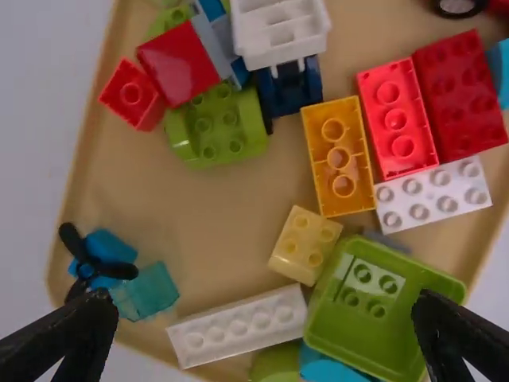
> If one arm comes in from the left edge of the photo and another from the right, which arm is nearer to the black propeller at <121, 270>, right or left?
left
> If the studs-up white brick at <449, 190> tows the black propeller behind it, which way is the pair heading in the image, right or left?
right
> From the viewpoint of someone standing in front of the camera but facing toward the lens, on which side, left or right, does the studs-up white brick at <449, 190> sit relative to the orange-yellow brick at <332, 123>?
left
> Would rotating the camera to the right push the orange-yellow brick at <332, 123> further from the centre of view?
no
